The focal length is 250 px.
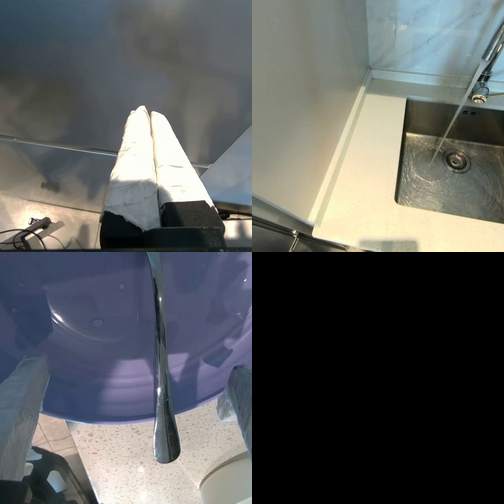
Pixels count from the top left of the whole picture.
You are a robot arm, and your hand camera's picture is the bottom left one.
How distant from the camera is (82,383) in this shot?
0.492 ft

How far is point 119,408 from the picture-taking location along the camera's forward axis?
0.156 meters

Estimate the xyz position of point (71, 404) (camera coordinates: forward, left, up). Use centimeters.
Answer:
(14.5, 3.3, -1.6)

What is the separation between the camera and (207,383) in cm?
16.0

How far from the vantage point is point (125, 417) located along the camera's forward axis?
15.4 cm

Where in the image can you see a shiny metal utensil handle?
(166, 435)

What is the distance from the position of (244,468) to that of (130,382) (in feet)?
0.606

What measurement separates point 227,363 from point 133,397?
0.062 metres

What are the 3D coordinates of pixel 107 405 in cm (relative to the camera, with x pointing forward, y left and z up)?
(15.4, 1.2, -1.7)

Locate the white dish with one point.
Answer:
(230,489)

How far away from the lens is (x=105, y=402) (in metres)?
0.154

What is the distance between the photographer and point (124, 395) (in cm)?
15.8

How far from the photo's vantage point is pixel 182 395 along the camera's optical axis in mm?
160

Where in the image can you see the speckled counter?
[118, 458]

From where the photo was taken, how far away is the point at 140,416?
6.14 inches

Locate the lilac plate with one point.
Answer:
(99, 320)
